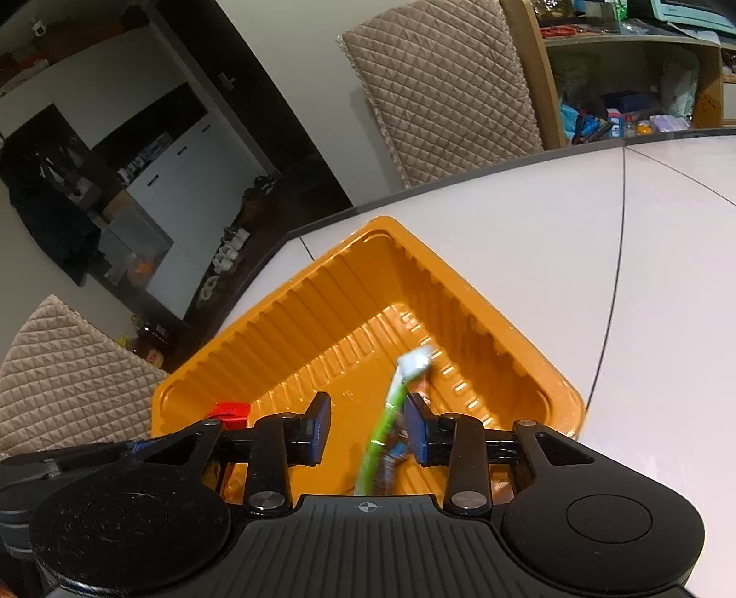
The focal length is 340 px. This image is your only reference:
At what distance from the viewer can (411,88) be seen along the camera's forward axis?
75.5 cm

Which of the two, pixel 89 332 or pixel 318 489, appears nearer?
pixel 318 489

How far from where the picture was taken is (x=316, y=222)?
455 mm

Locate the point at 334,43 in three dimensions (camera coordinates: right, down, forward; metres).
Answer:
(-0.106, -0.877, 0.836)

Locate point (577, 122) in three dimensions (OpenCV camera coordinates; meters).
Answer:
(0.538, -0.502, 0.653)

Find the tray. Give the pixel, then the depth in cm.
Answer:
(321, 303), 28.1 cm

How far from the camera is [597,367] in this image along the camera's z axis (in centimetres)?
18.9

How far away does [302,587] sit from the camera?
0.04 m

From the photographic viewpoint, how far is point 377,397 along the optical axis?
0.25 m

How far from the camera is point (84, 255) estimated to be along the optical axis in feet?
5.02

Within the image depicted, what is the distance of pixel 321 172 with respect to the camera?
2428mm

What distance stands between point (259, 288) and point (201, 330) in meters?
1.75

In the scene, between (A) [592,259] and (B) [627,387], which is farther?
(A) [592,259]

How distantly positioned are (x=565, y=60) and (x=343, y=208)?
1412 millimetres

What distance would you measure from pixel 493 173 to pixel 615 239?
171 mm

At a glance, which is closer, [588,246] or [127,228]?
[588,246]

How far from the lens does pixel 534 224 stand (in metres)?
0.28

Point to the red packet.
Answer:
(232, 409)

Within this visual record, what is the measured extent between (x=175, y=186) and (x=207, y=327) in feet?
3.33
